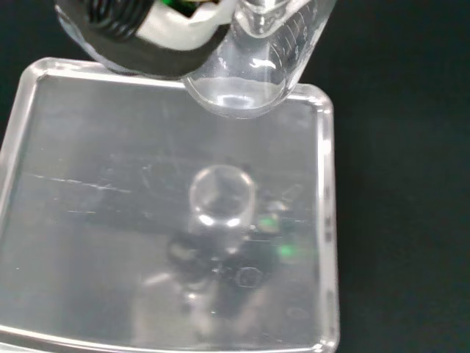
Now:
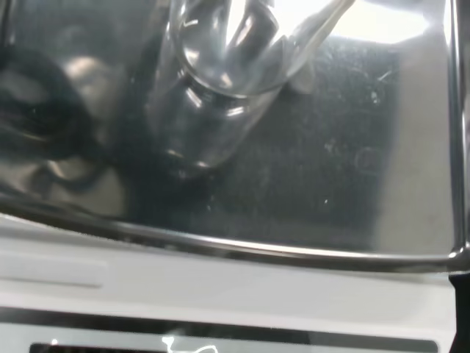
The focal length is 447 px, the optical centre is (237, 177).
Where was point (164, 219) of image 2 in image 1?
[94, 333]
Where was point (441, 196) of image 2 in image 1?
[302, 299]
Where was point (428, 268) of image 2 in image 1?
out of view
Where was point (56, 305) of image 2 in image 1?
out of view
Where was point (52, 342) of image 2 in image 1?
out of view
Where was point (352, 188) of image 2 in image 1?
[231, 299]
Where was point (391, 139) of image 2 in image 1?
[263, 258]
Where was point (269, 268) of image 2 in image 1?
out of view
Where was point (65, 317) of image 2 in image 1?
out of view
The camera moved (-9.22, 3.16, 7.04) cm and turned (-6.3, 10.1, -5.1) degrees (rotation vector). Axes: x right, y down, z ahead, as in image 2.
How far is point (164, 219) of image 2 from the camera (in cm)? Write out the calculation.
Same point in image 1: (94, 333)
Lens distortion: small
With the camera's turn undone = (94, 333) rotated by (6.3, -10.1, 5.1) degrees = (-5, 272)
Shift in x = -5 - 164 = -169 px
Pixels from centre = -5 - 237 = -242 px
Depth = (focal length · move right - pixels from centre · move ahead) / shift = (447 · (-9.22) - (-242) · 7.04) / (-169) = (-4121.34 - (-1703.68)) / (-169) = -2417.66 / (-169) = 14.3 cm
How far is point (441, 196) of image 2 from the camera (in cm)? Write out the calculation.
Same point in image 1: (302, 299)
Lens distortion: small
With the camera's turn undone = (302, 299) rotated by (6.3, -10.1, 5.1) degrees = (214, 248)
Shift in x = 214 - 441 = -227 px
Pixels from centre = 214 - 237 = -23 px
Depth = (focal length · move right - pixels from centre · move ahead) / shift = (447 · (-9.22) - (-23) · 7.04) / (-227) = (-4121.34 - (-161.92)) / (-227) = -3959.42 / (-227) = 17.4 cm
